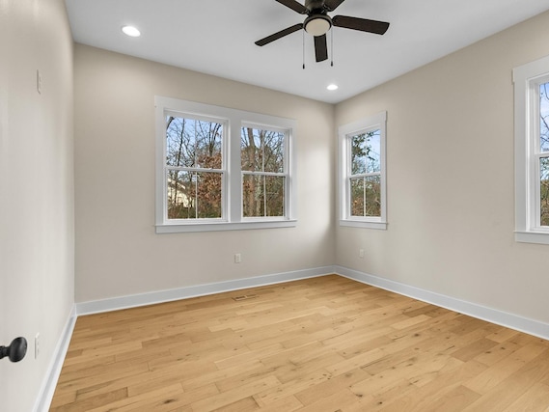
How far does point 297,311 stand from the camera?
320 centimetres

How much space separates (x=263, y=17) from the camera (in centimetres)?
267

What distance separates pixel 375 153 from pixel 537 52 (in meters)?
1.97

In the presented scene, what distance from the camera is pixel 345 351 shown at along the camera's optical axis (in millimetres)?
2331

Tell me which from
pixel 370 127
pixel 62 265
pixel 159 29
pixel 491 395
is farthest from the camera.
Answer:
pixel 370 127

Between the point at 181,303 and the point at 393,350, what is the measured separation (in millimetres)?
2273

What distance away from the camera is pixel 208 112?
3781 mm

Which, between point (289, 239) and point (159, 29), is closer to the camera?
point (159, 29)

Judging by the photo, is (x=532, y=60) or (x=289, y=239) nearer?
(x=532, y=60)

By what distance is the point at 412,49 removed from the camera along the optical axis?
317 centimetres

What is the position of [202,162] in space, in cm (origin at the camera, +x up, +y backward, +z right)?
(56, -386, -92)

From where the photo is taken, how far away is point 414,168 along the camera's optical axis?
12.0ft

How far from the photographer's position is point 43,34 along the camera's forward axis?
5.92 ft

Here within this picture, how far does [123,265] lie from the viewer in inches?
130

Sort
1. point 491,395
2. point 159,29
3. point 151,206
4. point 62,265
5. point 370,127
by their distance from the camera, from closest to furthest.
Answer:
point 491,395, point 62,265, point 159,29, point 151,206, point 370,127

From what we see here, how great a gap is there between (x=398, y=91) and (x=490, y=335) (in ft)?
9.42

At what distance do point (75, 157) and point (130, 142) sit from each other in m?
0.55

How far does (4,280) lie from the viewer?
1.16 meters

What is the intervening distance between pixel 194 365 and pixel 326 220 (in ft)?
10.2

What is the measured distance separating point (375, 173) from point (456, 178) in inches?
46.3

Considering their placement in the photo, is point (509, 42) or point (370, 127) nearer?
point (509, 42)

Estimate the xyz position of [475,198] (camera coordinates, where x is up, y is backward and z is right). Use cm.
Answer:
(8, -303, 204)

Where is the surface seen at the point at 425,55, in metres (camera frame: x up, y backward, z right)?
(1.66, -3.29, 1.66)
